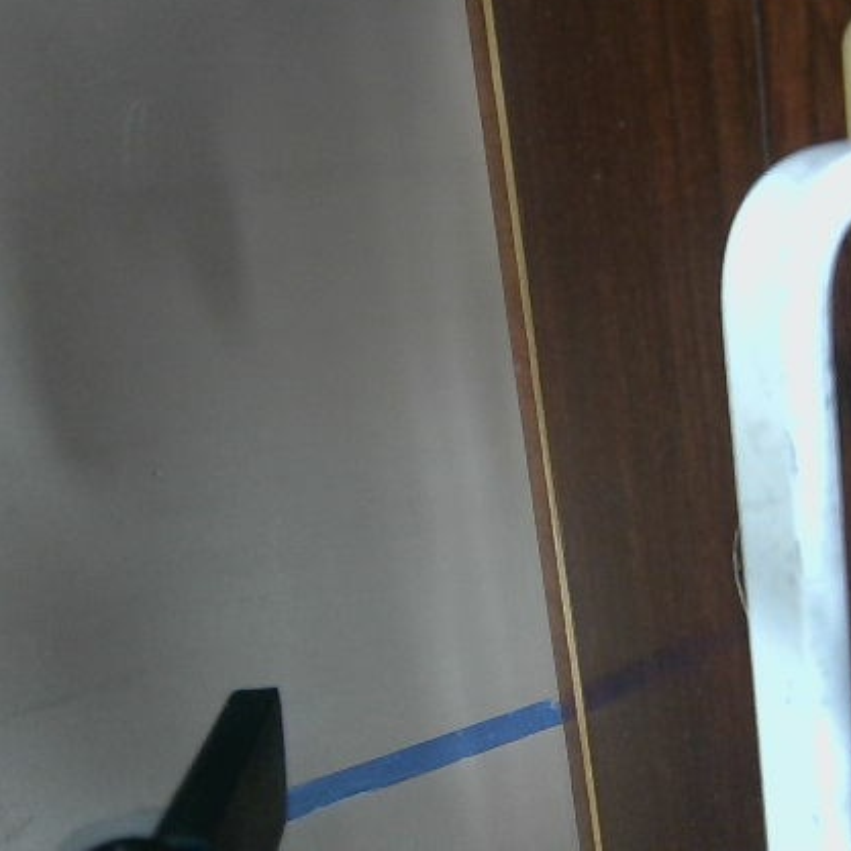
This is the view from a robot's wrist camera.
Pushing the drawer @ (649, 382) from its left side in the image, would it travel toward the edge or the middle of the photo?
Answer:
the edge
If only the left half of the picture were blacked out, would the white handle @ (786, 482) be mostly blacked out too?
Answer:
no
